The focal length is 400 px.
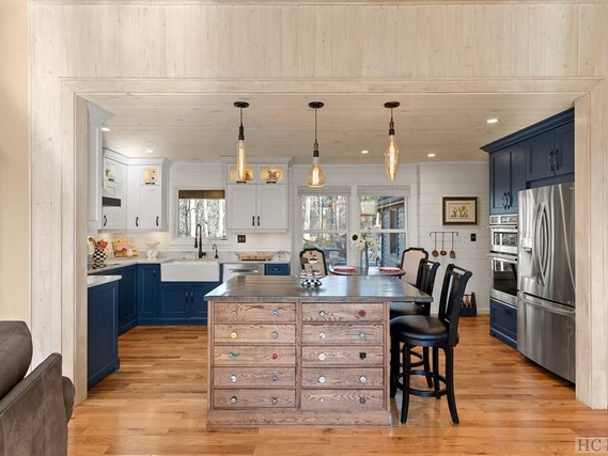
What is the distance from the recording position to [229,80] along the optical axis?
9.50 feet

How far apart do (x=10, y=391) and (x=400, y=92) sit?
9.12 ft

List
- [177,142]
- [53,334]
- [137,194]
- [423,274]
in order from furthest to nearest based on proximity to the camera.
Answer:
[137,194], [177,142], [423,274], [53,334]

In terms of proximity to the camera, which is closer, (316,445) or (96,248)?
(316,445)

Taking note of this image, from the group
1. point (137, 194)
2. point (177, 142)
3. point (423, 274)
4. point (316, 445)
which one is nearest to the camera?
point (316, 445)

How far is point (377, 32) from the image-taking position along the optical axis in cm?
288

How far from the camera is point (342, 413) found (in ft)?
8.47

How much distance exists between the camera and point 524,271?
3914 millimetres

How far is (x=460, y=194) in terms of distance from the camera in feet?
20.9

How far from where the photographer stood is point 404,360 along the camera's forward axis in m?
2.67

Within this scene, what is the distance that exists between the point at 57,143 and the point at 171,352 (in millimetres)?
2392

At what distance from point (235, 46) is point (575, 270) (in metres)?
3.13

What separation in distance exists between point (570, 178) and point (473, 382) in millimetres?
1994

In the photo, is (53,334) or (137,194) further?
(137,194)

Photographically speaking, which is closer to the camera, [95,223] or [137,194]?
[95,223]

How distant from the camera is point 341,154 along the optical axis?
564 cm

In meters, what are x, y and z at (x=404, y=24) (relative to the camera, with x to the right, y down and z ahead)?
(0.73, -1.49, 2.88)

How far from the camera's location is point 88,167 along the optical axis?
3154 millimetres

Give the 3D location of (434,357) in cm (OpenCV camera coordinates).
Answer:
(95, 94, 288)

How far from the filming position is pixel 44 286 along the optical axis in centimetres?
288

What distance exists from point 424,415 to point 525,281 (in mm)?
1915

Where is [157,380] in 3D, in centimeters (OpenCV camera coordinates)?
(-127, 133, 343)

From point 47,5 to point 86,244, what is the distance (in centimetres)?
177
